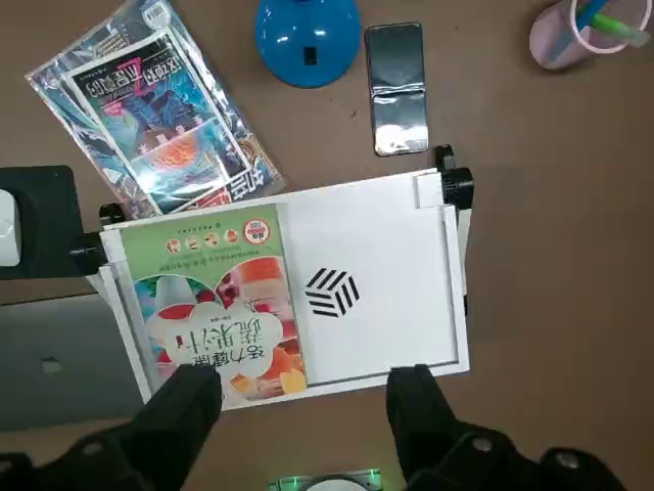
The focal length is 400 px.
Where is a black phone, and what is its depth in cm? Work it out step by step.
Pixel: (393, 46)
Endpoints: (392, 25), (403, 152)
Span in the image = √((403 − 392)² + (152 − 25)²) = 127 px
True span ≈ 16.6 cm
Distance from the camera = focal length × true span / span in the image = 400 × 16.6 / 127 = 52.3 cm
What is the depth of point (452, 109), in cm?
54.9
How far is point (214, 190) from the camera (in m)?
0.550
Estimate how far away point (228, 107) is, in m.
0.534
